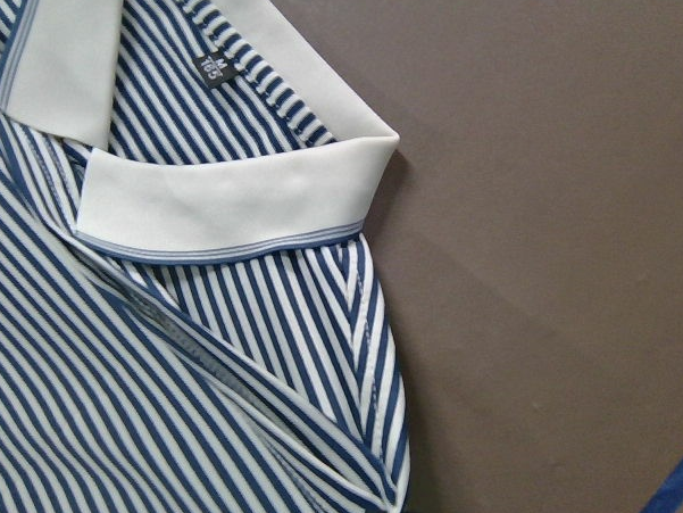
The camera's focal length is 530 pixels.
Give the depth of the point at 452,206 relative to the camera. Measure in centimeters. Use a full sentence.
The point at 452,206 has a depth from the camera of 21.7 cm.
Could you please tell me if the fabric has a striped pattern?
Yes, it does.
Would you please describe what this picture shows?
A blue and white striped garment with a plain white collar lies on a brownish surface.
how far the small dark tag @ 213,67 from the cream collar @ 234,198
Measure in centimeters. Use a full sentence.
From the small dark tag @ 213,67 to the cream collar @ 234,198 it is 5.8 cm.
Need depth of the small dark tag @ 213,67 from the camera. Measure in centimeters. Use a full sentence.
The small dark tag @ 213,67 has a depth from the camera of 22.3 cm.
Estimate the camera's range to the point at 651,362. Measure in centimeters. Use a full sentence.
Judging by eye, the point at 651,362 is 20.4 cm from the camera.
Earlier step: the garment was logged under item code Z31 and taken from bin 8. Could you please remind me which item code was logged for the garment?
Z31
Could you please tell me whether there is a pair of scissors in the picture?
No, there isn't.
